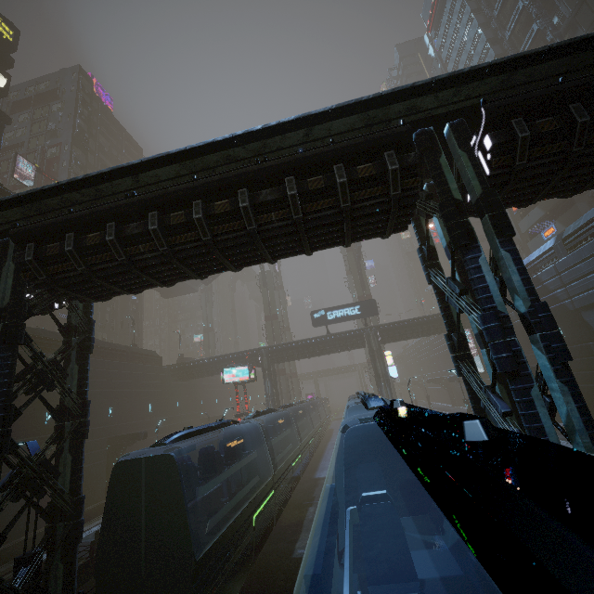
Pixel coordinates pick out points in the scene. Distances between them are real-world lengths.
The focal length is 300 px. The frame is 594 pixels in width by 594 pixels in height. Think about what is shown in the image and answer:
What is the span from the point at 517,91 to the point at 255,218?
24.9 ft

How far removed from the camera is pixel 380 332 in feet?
118

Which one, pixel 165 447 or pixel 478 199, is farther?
pixel 165 447

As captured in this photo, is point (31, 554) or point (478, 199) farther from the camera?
point (31, 554)

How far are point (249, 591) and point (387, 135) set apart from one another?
1649 centimetres

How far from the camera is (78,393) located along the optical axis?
34.8 feet

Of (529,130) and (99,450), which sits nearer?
(529,130)

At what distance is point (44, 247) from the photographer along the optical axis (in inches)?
352

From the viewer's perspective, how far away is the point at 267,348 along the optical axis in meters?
38.0

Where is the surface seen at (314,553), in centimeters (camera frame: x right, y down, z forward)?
(13, 187, 217)

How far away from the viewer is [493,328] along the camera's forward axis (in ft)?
21.3

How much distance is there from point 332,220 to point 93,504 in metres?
30.8

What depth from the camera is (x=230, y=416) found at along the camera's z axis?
54531 millimetres

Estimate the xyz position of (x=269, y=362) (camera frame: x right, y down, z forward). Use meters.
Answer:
(-3.46, 8.26, 37.50)

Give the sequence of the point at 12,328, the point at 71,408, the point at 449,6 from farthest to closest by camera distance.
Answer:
the point at 449,6 → the point at 71,408 → the point at 12,328

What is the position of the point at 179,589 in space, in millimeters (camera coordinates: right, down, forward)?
(-2891, 7210, 7312)

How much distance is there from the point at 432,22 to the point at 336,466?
6919 cm

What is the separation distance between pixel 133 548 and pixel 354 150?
1194 cm

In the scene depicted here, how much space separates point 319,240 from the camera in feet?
31.4

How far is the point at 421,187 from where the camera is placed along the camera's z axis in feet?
29.9

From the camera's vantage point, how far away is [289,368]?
5691cm

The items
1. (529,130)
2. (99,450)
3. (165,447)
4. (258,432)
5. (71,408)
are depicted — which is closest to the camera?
(529,130)

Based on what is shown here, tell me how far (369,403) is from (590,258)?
2097 centimetres
